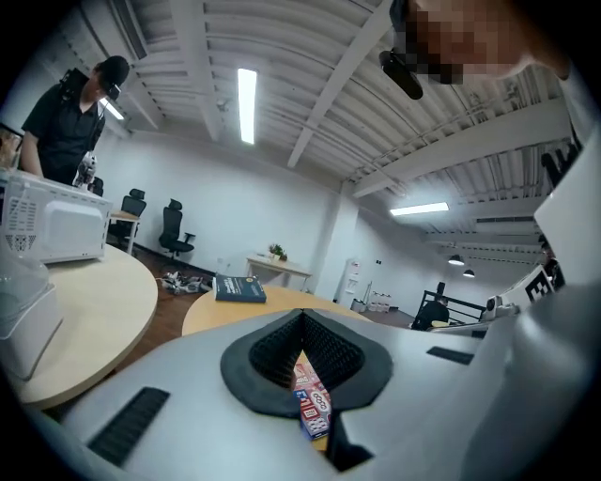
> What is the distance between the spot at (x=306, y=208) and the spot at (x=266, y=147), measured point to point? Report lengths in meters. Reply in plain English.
Straight line: 1.64 m.
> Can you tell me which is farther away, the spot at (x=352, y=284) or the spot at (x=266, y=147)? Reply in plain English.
The spot at (x=352, y=284) is the more distant one.
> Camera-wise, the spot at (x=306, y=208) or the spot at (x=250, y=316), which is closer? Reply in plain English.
The spot at (x=250, y=316) is closer to the camera.
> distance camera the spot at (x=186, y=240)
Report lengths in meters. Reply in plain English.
About 2.34 m.
